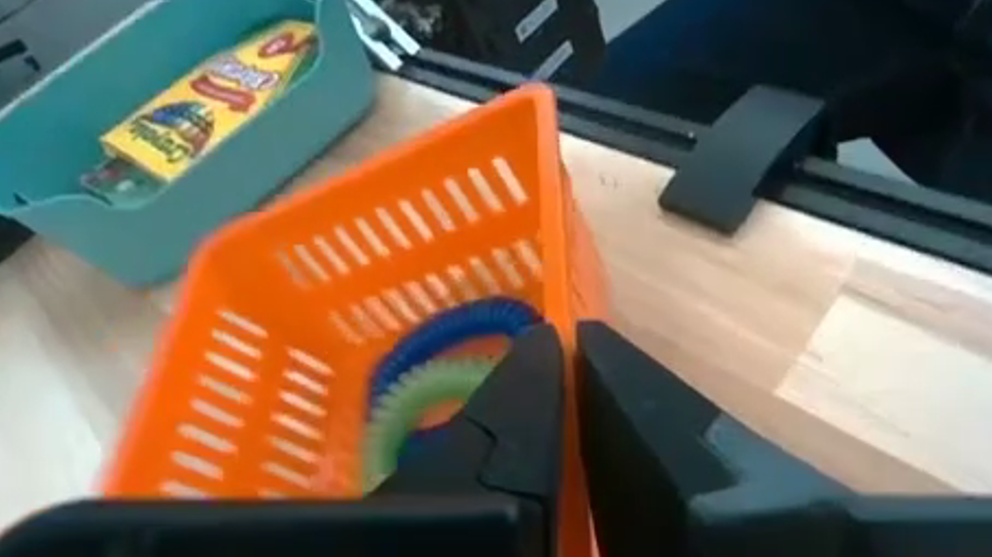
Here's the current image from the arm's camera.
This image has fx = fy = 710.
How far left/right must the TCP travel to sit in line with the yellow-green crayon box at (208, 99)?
left: 138 mm
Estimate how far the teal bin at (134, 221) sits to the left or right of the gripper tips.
left: 148 mm
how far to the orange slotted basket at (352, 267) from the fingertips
~84 mm
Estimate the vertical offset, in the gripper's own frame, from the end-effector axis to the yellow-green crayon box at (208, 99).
up: 4 mm
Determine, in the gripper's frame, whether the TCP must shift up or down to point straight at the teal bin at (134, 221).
down
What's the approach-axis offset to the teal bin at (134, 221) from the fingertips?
~147 mm
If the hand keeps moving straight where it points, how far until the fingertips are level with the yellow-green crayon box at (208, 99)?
~205 mm
